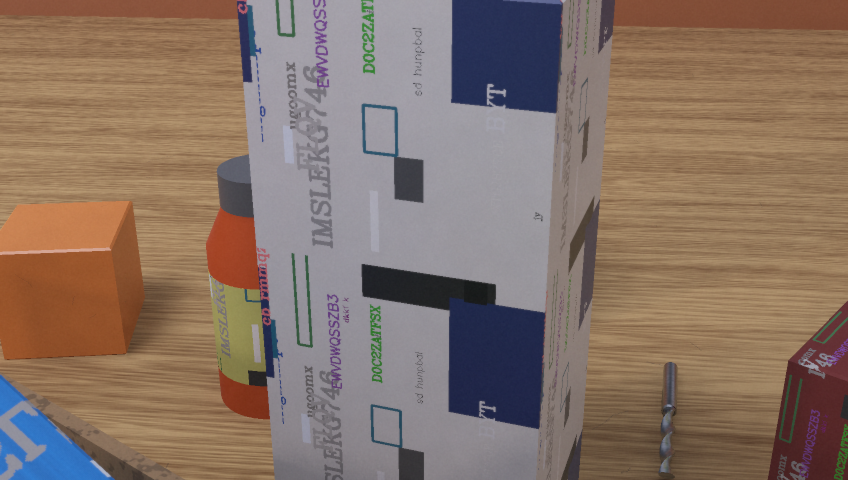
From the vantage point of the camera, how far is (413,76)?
22.1 cm

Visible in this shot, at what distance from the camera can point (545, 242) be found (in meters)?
0.226

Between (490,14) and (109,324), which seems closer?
(490,14)

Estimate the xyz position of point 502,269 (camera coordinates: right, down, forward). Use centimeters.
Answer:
(1.8, 0.7, 23.3)

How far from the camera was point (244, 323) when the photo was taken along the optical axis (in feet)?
1.239

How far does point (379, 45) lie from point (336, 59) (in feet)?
0.036

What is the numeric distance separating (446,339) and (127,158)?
454 millimetres

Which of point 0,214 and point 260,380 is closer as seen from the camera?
point 260,380

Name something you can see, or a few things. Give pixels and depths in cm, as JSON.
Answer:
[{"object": "cube", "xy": [69, 280], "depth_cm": 42.0}]

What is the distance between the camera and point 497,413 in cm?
24.9

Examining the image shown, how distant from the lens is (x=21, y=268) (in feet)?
1.365

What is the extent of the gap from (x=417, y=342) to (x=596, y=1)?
3.59 inches

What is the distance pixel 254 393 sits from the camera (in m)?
0.390

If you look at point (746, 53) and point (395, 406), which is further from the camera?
point (746, 53)

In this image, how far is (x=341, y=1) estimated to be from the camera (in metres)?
0.219

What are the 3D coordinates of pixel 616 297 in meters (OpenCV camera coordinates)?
(0.090, 0.027, 0.482)

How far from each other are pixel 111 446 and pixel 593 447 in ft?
0.614

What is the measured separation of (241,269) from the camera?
1.208 feet
